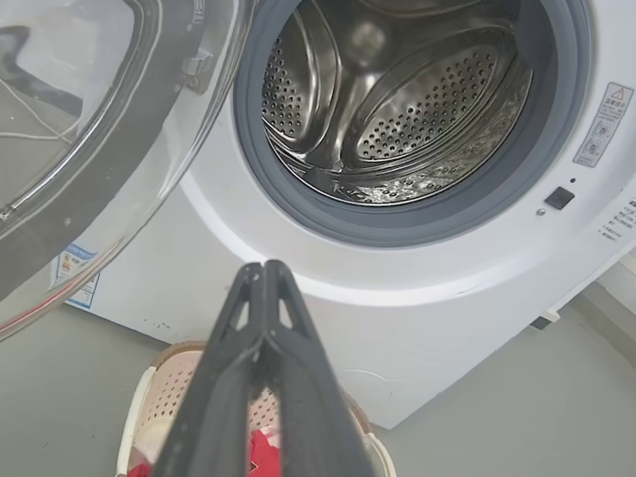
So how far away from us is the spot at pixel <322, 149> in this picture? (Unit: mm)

Depth: 860 mm.

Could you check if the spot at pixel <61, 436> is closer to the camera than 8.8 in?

No.

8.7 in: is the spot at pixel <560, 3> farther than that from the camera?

Yes.

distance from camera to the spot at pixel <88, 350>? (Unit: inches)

Looks like 22.6 in.

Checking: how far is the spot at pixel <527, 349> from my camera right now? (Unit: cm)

Depth: 123.1 cm.

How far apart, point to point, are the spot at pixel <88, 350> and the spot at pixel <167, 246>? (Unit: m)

Roughly 0.216 m in a straight line.

